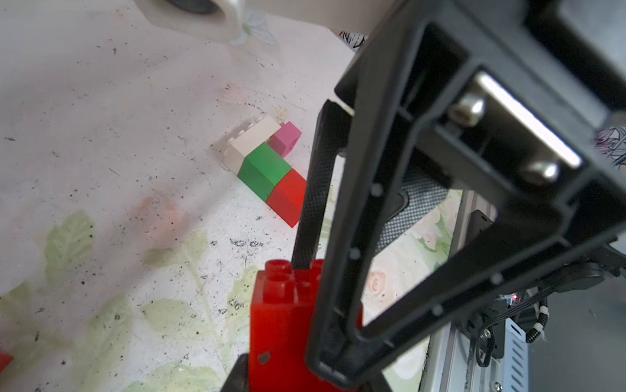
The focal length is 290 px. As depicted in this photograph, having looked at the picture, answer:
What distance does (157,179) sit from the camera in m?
0.263

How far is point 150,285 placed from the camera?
0.723 ft

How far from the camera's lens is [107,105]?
0.904 feet

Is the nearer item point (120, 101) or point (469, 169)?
point (469, 169)

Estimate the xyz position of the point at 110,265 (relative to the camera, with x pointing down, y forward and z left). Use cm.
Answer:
(4.9, 21.5, 15.2)

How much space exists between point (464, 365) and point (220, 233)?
0.288 meters

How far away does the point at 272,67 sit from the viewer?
41.7cm

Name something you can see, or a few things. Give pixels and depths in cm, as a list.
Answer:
- red brick (282, 323): 7.7 cm

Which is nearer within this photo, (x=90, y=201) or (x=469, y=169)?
(x=469, y=169)

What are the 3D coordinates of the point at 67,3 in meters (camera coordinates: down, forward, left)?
(-0.192, 0.313, 0.263)

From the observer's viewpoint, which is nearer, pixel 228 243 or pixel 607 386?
pixel 228 243

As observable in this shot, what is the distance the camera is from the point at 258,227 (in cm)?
28.6

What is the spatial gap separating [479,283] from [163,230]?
0.240m

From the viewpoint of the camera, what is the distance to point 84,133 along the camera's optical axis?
254 mm

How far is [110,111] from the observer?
0.901ft

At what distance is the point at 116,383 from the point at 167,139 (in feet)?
0.645

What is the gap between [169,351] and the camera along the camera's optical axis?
206 mm

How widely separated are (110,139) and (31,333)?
0.505 ft
